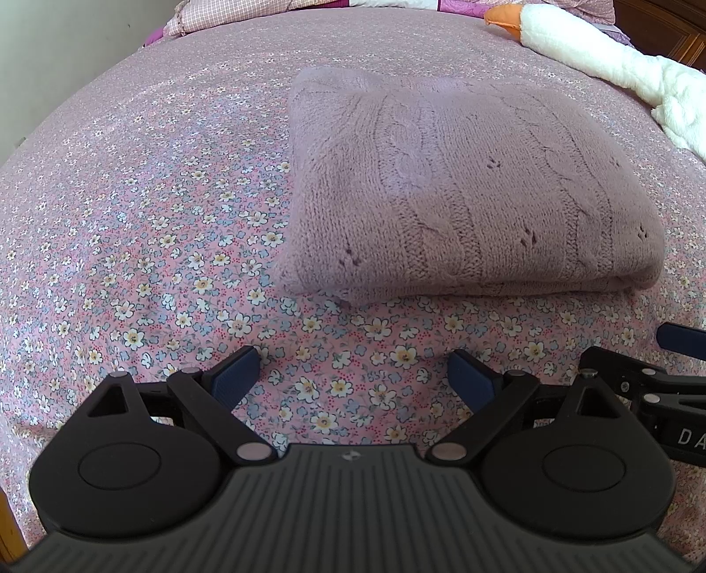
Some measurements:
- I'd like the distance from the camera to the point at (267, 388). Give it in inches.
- Approximately 5.8 in
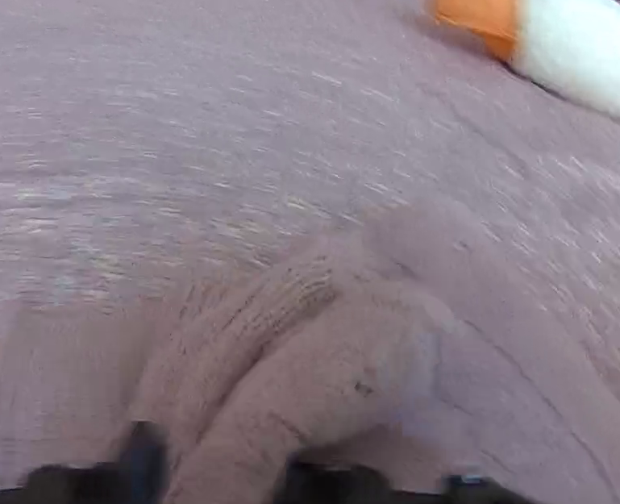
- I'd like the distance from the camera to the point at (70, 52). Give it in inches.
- Approximately 19.9 in
